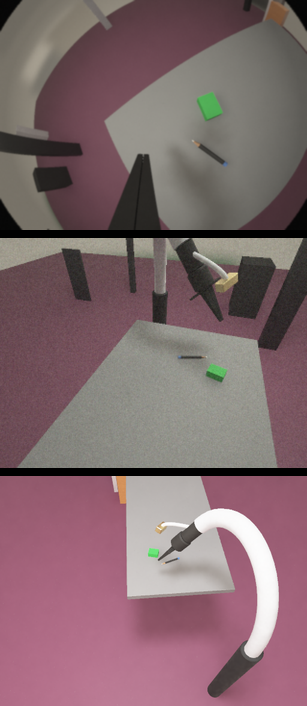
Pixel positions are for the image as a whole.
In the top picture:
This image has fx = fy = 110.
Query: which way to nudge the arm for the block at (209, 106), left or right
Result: right
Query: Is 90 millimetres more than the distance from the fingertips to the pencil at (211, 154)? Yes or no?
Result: no
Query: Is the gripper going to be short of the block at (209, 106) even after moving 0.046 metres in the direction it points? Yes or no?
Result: yes
